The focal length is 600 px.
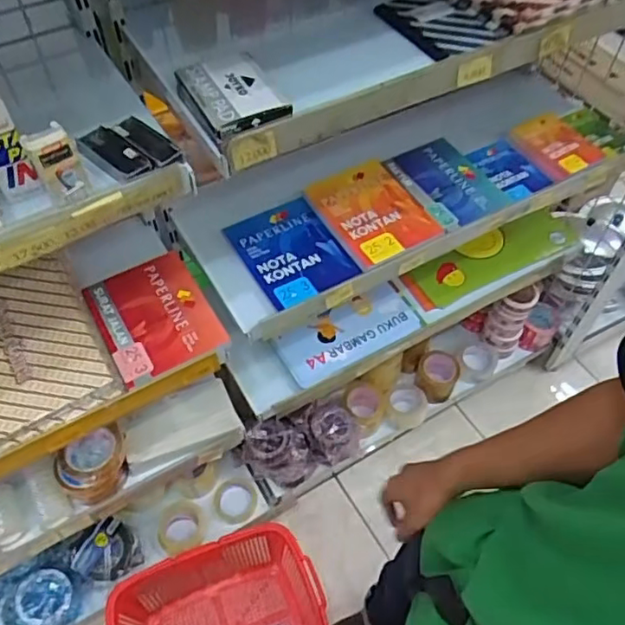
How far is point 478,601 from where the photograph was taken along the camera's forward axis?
0.409 m

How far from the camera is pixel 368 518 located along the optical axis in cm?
147.3

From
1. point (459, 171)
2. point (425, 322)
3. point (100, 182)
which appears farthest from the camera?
point (425, 322)

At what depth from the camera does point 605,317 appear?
62.91 inches

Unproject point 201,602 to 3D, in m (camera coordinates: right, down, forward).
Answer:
(-0.246, 0.641, 1.320)

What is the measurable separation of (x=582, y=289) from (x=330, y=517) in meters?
0.864

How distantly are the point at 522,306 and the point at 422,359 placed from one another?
0.272 m

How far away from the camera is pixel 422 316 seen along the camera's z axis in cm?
125.8

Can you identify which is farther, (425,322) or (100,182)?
(425,322)

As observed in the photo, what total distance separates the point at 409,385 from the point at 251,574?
58.0 centimetres

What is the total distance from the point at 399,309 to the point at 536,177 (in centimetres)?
36.9

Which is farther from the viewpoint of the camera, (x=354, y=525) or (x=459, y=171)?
(x=354, y=525)

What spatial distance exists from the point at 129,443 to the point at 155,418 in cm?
6.5

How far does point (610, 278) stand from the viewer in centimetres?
135.8

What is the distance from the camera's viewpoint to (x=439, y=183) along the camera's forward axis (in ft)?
3.520

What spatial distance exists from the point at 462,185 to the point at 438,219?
107 mm

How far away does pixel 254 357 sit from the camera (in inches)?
47.39

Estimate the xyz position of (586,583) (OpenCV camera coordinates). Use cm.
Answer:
(14.8, 14.6, 32.1)

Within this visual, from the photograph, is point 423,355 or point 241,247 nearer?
point 241,247

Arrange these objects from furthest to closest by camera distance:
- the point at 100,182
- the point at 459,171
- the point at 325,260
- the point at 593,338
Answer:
the point at 593,338 > the point at 459,171 > the point at 325,260 > the point at 100,182

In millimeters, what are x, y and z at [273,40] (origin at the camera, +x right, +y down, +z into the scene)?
(-74, -515, 1127)

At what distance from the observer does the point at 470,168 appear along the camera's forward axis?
110.5 cm

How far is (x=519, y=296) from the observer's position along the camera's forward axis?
1413 millimetres
